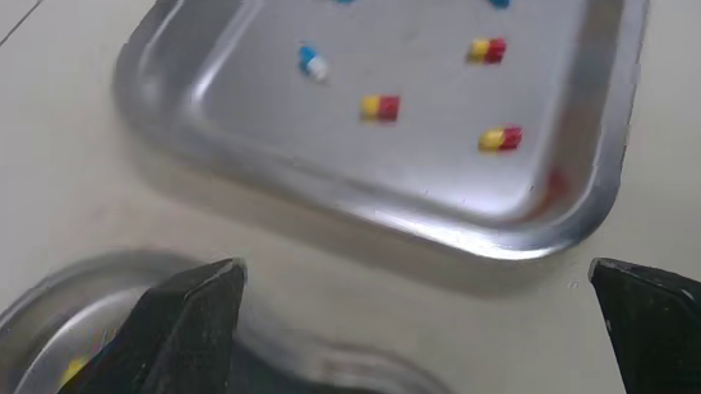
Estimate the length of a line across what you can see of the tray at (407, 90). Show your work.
Physical size ≈ 21.4 cm
Opposite edges: (115, 90), (633, 90)
Size in the image = 633 - 115 = 518 px
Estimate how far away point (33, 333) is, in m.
0.168
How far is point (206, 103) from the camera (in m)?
0.228
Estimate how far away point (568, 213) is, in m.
0.194
